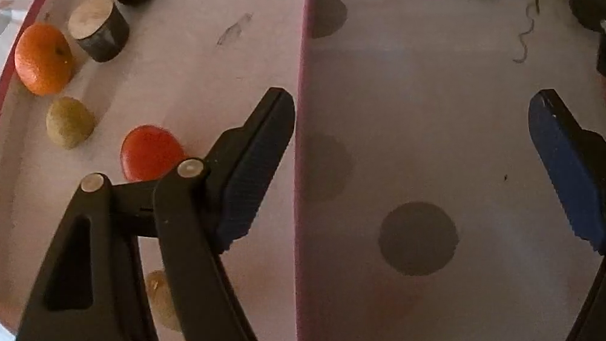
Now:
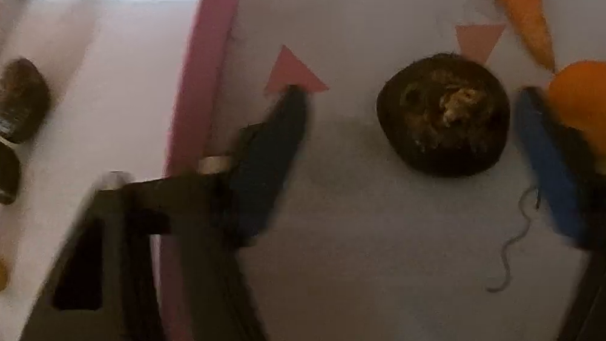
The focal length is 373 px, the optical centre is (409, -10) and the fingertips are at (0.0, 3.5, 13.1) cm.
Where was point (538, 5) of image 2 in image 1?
out of view
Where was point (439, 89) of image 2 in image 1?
out of view
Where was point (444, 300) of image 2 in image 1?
[486, 64]
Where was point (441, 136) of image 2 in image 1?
out of view
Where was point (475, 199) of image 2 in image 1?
[497, 5]
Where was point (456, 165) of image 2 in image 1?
out of view
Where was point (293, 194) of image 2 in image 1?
[380, 0]
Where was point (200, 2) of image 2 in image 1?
out of view
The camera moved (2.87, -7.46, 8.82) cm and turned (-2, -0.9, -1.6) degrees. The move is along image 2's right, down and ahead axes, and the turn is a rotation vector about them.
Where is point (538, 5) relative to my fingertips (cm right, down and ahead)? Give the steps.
In image 1: out of view, so can't triangulate
Estimated depth ≈ 16.8 cm
Right of the camera ≈ 6.0 cm
Down from the camera ≈ 0.7 cm
Offset = (right, down, depth) − fingertips = (6.0, 0.7, 16.8) − (0.0, 3.5, 13.1) = (6.0, -2.8, 3.7) cm
If I closed now, would that point be between the fingertips? no
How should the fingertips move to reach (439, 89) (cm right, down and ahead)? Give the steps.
In image 1: out of view, so can't triangulate
Estimated depth ≈ 12.4 cm
Right of the camera = (x − centre x) × depth / focal length = (439 − 409) × 12.4 / 373 = 1.0 cm
Down from the camera = (y − centre y) × depth / focal length = (89 − (-10)) × 12.4 / 373 = 3.3 cm
Offset = (right, down, depth) − fingertips = (1.0, 3.3, 12.4) − (0.0, 3.5, 13.1) = (1.0, -0.2, -0.7) cm
If I closed now, would that point be between the fingertips? yes
